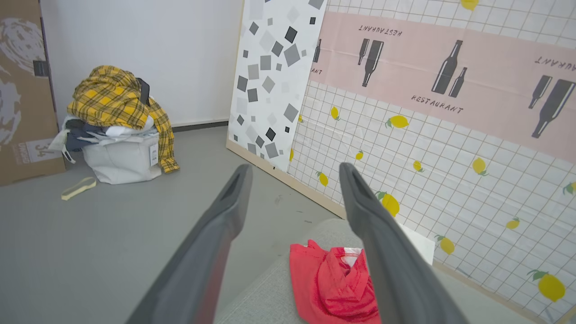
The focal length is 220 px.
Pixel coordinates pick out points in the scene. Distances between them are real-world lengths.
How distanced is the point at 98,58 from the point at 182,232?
1043 millimetres

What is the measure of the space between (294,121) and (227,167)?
20.77 inches

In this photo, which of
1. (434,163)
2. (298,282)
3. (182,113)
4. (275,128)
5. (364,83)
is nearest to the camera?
(298,282)

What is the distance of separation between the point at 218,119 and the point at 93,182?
1.06m

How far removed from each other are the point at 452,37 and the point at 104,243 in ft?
4.62

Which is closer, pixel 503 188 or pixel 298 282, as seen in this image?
pixel 298 282

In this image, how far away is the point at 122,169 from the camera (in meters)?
1.01

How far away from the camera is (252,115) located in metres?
1.34

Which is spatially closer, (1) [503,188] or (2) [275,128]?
(1) [503,188]

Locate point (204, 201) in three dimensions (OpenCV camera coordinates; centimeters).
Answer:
(-39.5, 23.4, 105.1)

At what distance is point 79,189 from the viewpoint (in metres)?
0.94

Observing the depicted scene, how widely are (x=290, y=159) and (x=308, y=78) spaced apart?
1.442ft

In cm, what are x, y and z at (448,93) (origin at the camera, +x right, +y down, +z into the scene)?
(57.2, -21.1, 75.9)

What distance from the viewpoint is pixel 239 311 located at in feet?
1.07

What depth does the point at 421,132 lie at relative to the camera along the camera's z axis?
83.2 centimetres

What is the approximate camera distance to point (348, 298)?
0.977 ft

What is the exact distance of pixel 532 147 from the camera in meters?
0.66

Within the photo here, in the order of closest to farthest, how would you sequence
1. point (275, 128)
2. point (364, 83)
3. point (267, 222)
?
point (364, 83), point (267, 222), point (275, 128)

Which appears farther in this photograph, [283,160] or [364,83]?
[283,160]

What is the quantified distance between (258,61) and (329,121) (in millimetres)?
538

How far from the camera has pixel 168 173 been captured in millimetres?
1200

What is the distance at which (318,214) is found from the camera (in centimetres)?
113.0

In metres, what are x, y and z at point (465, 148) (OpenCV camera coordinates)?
(0.635, -0.015, 0.763)
